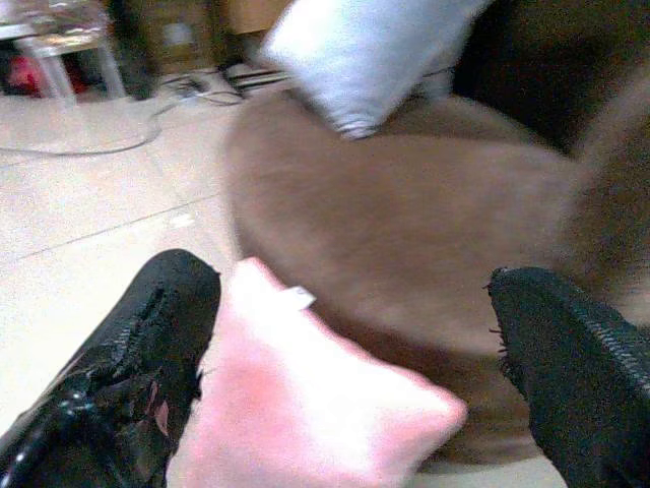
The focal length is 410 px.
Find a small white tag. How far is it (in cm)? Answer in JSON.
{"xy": [297, 297], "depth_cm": 44.4}
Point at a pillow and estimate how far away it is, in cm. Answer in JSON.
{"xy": [355, 55], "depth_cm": 56.7}
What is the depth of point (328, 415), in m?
0.38
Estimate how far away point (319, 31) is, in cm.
59.6
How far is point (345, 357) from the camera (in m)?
0.39
